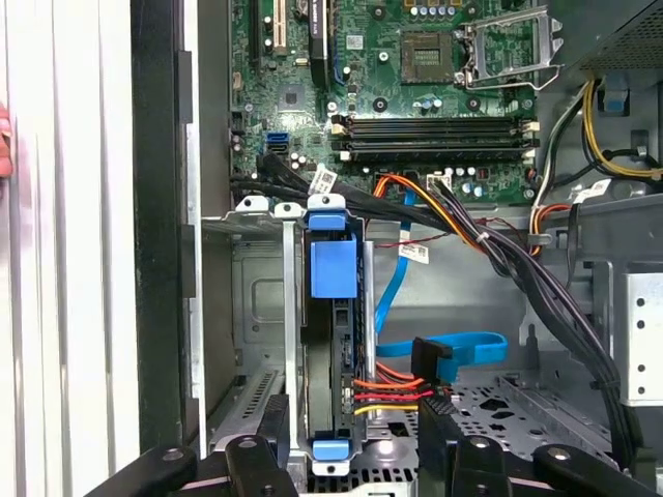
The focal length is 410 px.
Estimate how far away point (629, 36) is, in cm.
25.4
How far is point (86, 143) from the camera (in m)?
0.352
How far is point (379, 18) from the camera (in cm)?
32.9
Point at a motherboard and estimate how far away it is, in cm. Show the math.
Location: (353, 88)
Edge pixels: (232, 102), (535, 102)
Apparent size = 535 − 232 = 303 px
True size ≈ 24.3 cm
Depth = focal length × true size / apparent size = 410 × 24.3 / 303 = 32.9 cm
